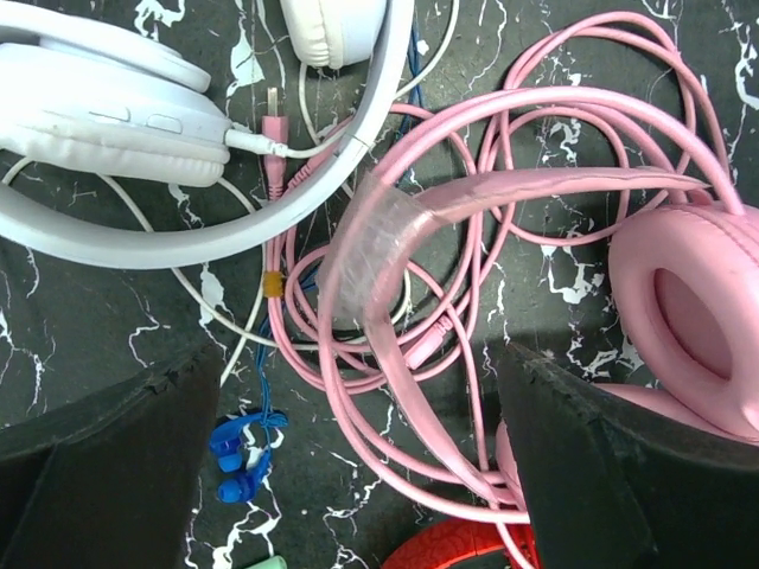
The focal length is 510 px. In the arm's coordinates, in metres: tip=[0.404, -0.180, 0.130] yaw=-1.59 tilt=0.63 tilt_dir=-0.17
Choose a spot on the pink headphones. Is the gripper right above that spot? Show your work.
Pink headphones: pixel (742, 323)
Where the gripper would land: (346, 309)
Gap right in the picture ≈ 0.144 m
Gap up in the picture ≈ -0.003 m
Picture right, in the arm's axes = (cos(yaw), sin(yaw)) = (cos(-1.59), sin(-1.59)) = (-0.019, -1.000)
Picture up, in the arm's axes = (-sin(yaw), cos(yaw)) = (1.000, -0.019)
Move = gap right * picture right + gap up * picture up = 0.144 * (-0.019, -1.000) + (-0.003) * (1.000, -0.019) = (-0.006, -0.144) m
Target = tip + move = (0.404, -0.180) + (-0.006, -0.144) = (0.398, -0.324) m
Distance to move = sqrt((-0.006)^2 + (-0.144)^2) = 0.144 m
Lined up (within 0.02 m)? 0.144 >= 0.02, so no
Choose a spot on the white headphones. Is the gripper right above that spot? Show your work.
White headphones: pixel (87, 100)
Where the gripper would land: (346, 309)
Gap right in the picture ≈ -0.080 m
Gap up in the picture ≈ 0.071 m
Picture right, in the arm's axes = (cos(yaw), sin(yaw)) = (cos(-1.59), sin(-1.59)) = (-0.019, -1.000)
Picture up, in the arm's axes = (-sin(yaw), cos(yaw)) = (1.000, -0.019)
Move = gap right * picture right + gap up * picture up = -0.080 * (-0.019, -1.000) + 0.071 * (1.000, -0.019) = (0.073, 0.079) m
Target = tip + move = (0.404, -0.180) + (0.073, 0.079) = (0.477, -0.101) m
Distance to move = sqrt(0.073^2 + 0.079^2) = 0.108 m
Lined up (within 0.02 m)? 0.108 >= 0.02, so no
